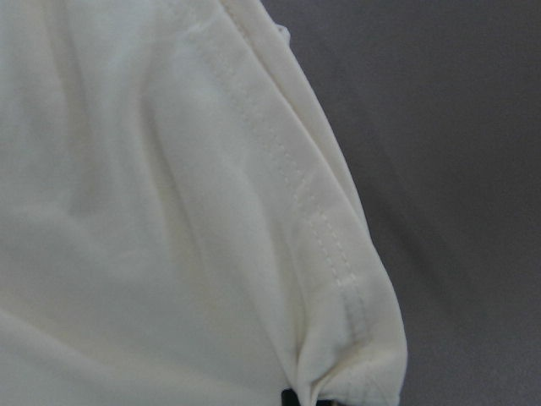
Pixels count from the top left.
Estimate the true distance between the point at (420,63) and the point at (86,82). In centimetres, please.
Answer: 14.1 centimetres
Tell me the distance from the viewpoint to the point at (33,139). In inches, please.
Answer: 6.4 inches
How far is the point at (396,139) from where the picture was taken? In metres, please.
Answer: 0.168 metres
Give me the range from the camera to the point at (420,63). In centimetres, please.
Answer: 16.8 centimetres
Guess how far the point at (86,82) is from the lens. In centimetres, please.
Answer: 16.1 centimetres
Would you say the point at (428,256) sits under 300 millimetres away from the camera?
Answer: yep
